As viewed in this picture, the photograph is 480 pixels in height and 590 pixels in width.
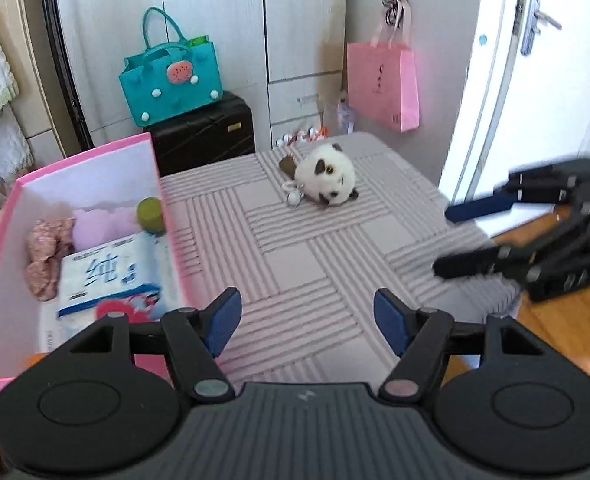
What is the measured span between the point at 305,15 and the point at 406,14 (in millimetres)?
413

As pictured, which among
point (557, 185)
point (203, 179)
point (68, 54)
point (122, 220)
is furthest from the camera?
point (68, 54)

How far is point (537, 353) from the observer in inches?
2.52

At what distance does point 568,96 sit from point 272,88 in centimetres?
117.7

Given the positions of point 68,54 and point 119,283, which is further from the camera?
point 68,54

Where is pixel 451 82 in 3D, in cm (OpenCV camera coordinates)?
(43.5, -43.2, 74.7)

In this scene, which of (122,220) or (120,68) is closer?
(122,220)

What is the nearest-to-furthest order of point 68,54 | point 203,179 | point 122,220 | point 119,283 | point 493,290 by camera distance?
point 119,283
point 493,290
point 122,220
point 203,179
point 68,54

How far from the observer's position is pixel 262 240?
38.7 centimetres

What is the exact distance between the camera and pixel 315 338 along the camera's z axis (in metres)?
0.298

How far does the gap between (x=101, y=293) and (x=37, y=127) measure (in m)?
1.116

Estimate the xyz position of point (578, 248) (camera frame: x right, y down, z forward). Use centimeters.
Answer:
(14.3, 0.8, 11.7)

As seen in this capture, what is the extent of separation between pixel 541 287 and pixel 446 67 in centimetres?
84.7

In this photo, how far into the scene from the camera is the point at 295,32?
1.042 meters

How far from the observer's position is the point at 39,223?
29.8 cm

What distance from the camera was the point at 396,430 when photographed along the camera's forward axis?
0.163 feet

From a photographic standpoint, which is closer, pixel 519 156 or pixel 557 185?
pixel 557 185

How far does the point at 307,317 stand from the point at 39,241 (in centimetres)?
31.8

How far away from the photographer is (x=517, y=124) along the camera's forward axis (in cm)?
81.2

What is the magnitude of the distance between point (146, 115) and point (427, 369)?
1.006 meters

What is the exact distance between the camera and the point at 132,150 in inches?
14.28

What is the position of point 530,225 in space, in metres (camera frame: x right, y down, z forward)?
(1.161, -0.052, 1.293)

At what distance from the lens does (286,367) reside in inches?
10.91
